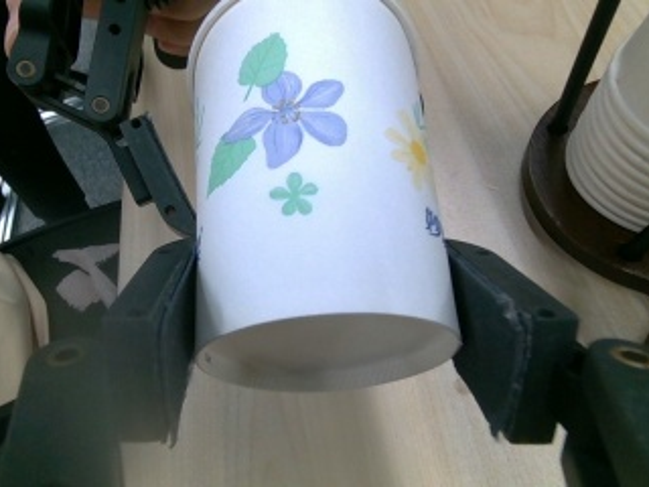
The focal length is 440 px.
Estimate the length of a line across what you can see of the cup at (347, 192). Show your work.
Physical size ≈ 4.6 cm
Opposite edges: (197, 197), (432, 190)
Apparent size = √((432 - 197)² + (197 - 190)²) = 235 px
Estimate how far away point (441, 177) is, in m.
0.215
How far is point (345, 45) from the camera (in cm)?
8.4
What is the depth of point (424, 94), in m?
0.242
